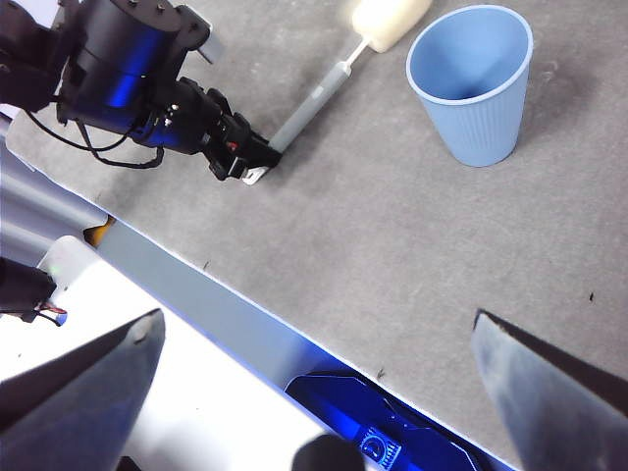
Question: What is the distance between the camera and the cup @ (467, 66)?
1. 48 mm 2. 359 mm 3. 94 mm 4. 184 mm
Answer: 2. 359 mm

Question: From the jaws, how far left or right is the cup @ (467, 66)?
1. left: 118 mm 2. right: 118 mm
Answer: 2. right: 118 mm

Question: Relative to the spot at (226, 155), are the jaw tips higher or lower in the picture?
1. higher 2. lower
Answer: 2. lower

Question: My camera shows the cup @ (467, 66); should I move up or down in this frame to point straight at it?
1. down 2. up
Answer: 2. up

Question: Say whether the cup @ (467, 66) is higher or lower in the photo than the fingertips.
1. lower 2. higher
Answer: 2. higher

